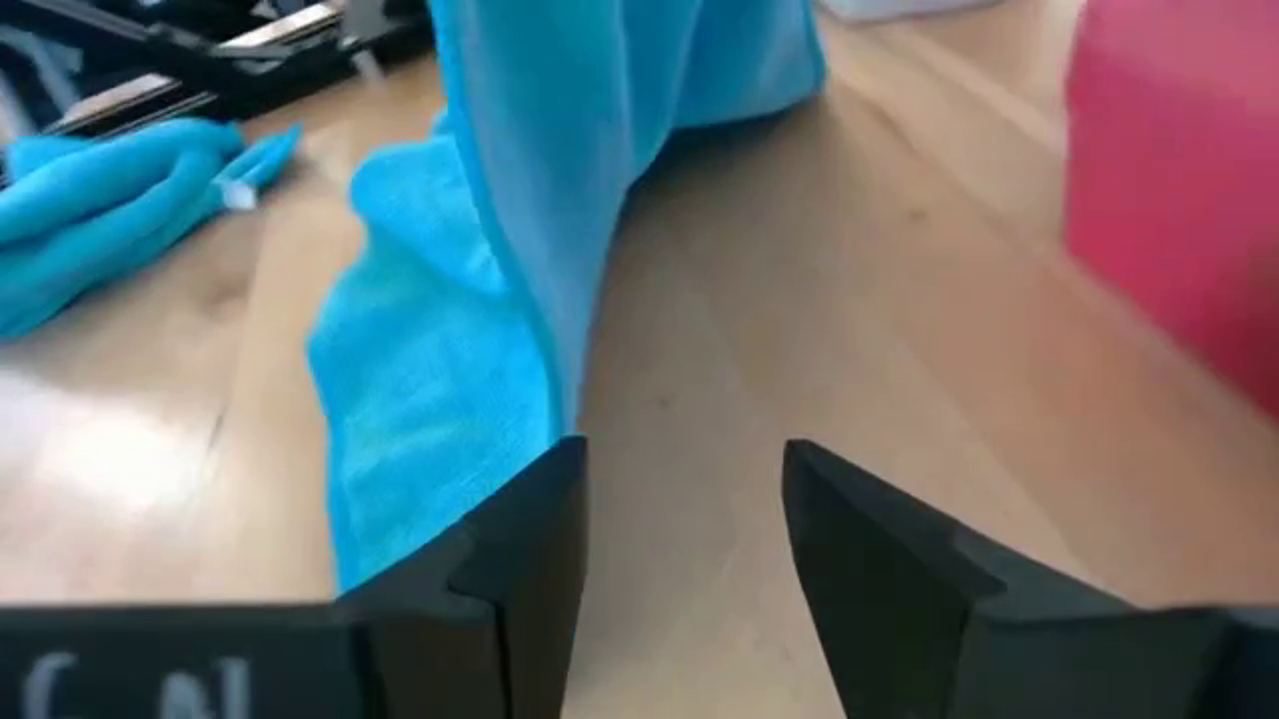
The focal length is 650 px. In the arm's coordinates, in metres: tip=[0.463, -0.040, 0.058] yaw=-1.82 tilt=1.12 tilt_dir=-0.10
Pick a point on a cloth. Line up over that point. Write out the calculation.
Cloth: pixel (104, 200)
Spot straight below the gripper: (765, 614)
Offset right in the image ~ -0.302 m
Offset up in the image ~ 0.221 m
Image right, in the arm's axes = (cos(yaw), sin(yaw)) = (cos(-1.82), sin(-1.82)) = (-0.247, -0.969)
Image up, in the arm's axes = (-sin(yaw), cos(yaw)) = (0.969, -0.247)
Move = offset right * image right + offset up * image up = -0.302 * (-0.247, -0.969) + 0.221 * (0.969, -0.247) = (0.289, 0.238) m
New position = tip + move = (0.463, -0.040) + (0.289, 0.238) = (0.752, 0.198) m
Distance to move = sqrt(0.289**2 + 0.238**2) = 0.374 m
Lined up before the move (within 0.02 m)? 0.374 >= 0.02, so no
